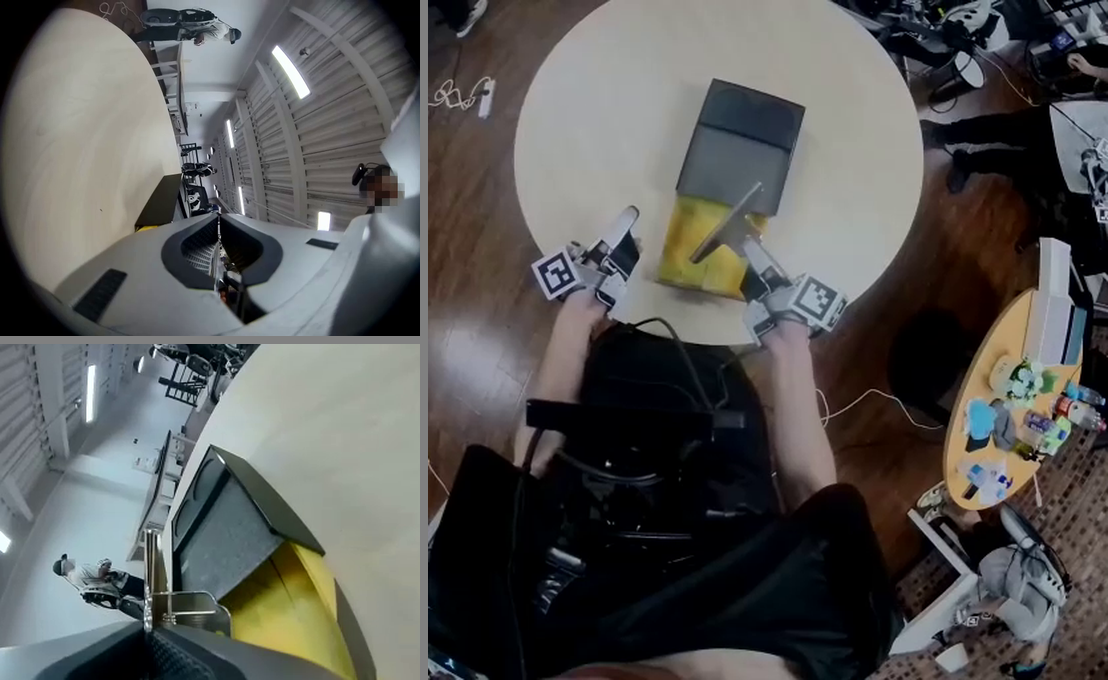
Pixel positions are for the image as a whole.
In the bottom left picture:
### The container near (234, 539) — depth? (in m)
0.2 m

### How much extra distance from the camera does point (21, 503) have compared with point (229, 600)? (in m)
1.5 m

### The container near (234, 539) is how far from point (44, 532)? (in m)
3.6 m

### What's the camera's distance to point (44, 532)? (in m)
2.3 m

### Distance of point (40, 460) from camera < 5.7 m?
yes

### Do you think point (95, 450) or point (48, 368) is closer to the camera?
point (48, 368)

### Point (8, 500) closer than 1 m to the lens?
no

